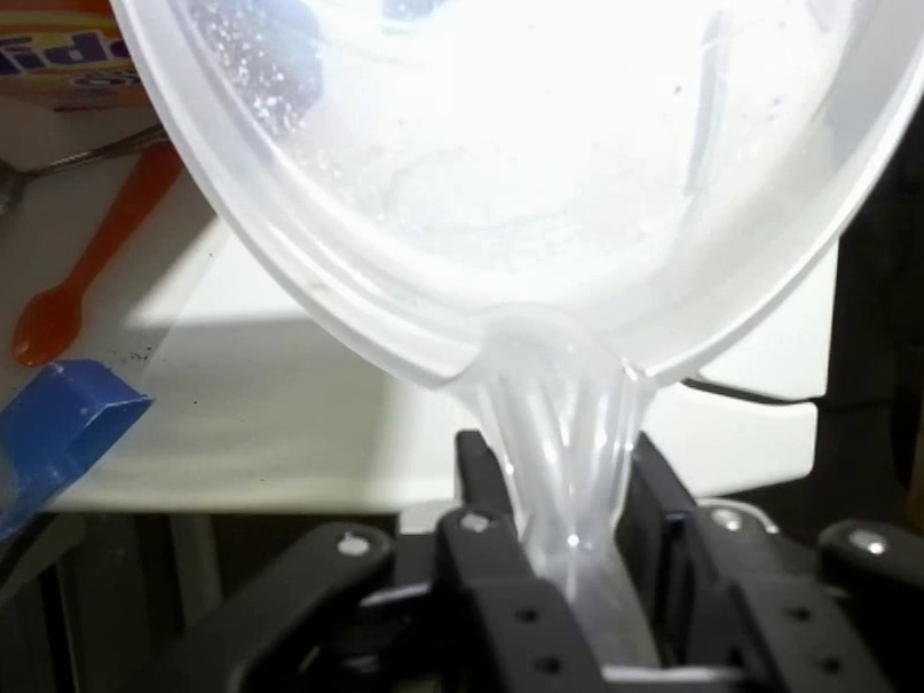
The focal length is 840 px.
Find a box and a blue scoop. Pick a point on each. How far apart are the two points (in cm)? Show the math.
Box: pixel (4, 26), depth ≈ 28.9 cm
Blue scoop: pixel (74, 408), depth ≈ 46.9 cm
Offset in the image plane ≈ 14.5 cm
Depth offset = 46.9 − 28.9 = 18.0 cm
Total distance = √(offset in the image plane² + depth offset²) = √(14.5² + 18.0²) = 23.1 cm
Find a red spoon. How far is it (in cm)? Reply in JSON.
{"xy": [49, 322], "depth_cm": 51.2}
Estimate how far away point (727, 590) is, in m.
0.11
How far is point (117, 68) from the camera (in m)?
0.36
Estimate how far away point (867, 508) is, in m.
1.41
